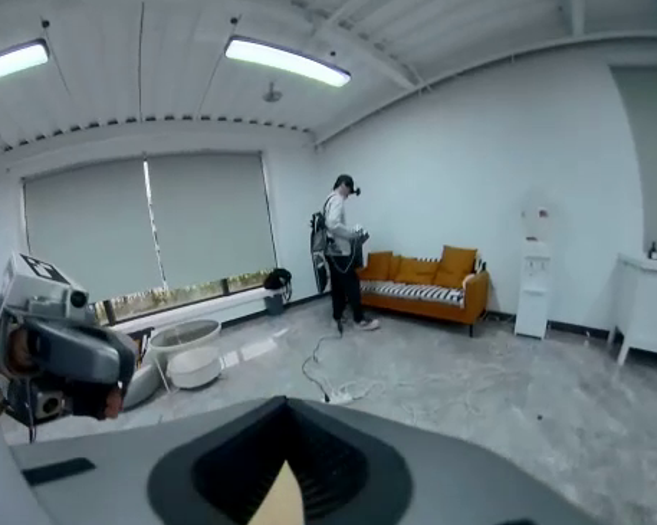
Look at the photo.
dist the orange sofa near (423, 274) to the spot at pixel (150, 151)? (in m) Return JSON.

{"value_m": 3.86}

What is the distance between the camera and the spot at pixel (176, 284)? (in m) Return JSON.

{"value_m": 2.50}

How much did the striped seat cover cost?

The photo can't tell.

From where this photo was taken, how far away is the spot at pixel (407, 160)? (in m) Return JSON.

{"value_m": 2.77}

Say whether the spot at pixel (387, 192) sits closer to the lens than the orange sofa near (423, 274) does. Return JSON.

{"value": false}

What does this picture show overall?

It shows a wide-angle view of a pale room with a person standing near some furniture, window blinds, ceiling lights and a gripper in the foreground.

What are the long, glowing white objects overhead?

They are ceiling lights.

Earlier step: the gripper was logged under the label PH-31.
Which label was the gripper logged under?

PH-31

